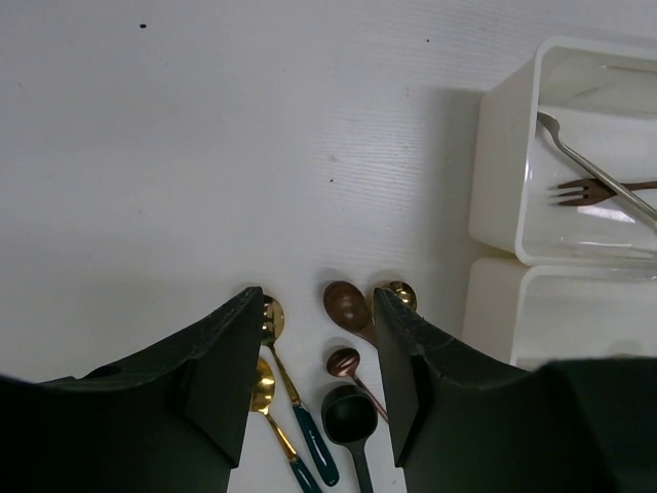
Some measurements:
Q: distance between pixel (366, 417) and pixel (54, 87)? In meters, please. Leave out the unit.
0.345
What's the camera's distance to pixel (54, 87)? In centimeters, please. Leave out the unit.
28.9
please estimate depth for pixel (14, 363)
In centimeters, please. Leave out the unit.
30.4
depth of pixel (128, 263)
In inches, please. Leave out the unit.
12.1
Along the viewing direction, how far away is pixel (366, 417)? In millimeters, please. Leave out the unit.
328
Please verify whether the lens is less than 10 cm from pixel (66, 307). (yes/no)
No.
